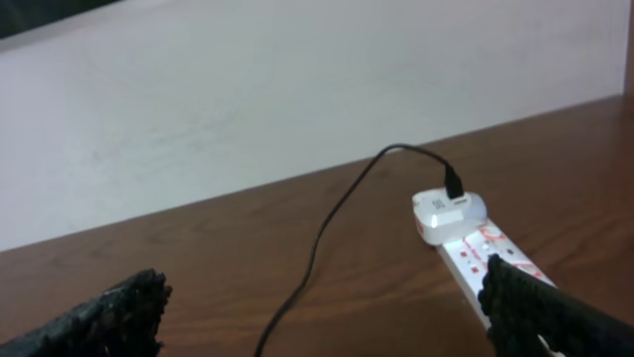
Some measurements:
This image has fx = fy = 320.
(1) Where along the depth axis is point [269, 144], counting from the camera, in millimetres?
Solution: ~608 millimetres.
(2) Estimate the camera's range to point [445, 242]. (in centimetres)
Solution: ~33.1 centimetres.
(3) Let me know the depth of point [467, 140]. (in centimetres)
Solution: ~57.8 centimetres.
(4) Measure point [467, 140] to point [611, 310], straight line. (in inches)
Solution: ~14.6 inches.
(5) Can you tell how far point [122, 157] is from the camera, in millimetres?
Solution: ~607 millimetres.
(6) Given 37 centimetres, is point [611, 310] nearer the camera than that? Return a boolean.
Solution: True
